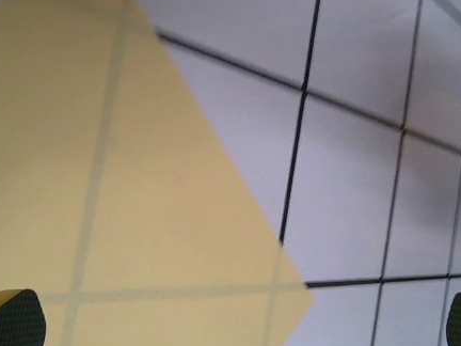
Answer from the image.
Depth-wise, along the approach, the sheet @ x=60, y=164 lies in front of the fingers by 5.7 cm.
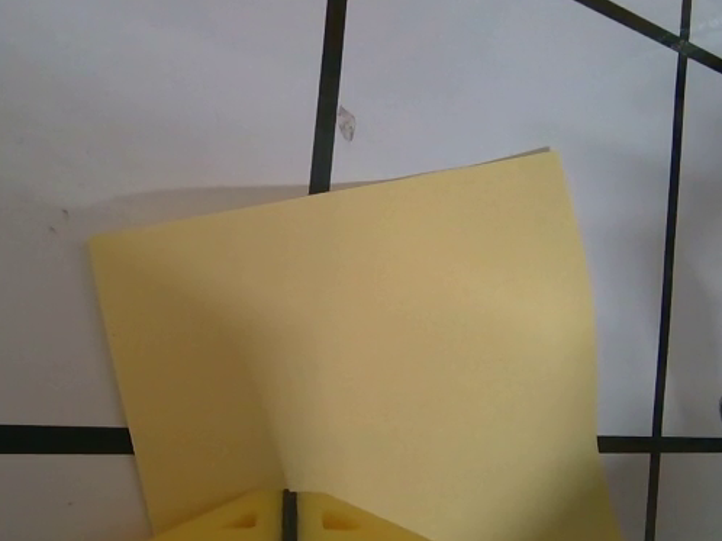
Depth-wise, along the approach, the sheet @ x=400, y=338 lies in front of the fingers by 2.5 cm.
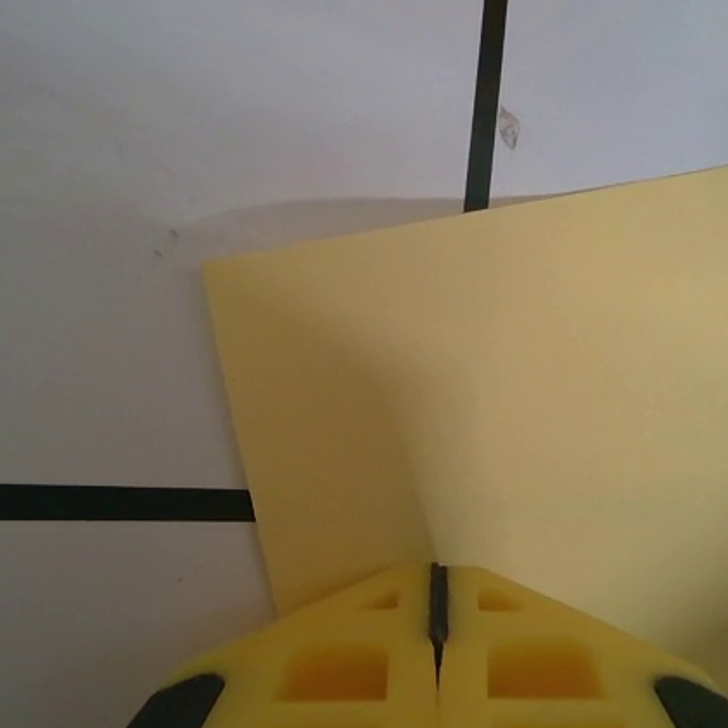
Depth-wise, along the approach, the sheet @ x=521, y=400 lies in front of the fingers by 2.0 cm.
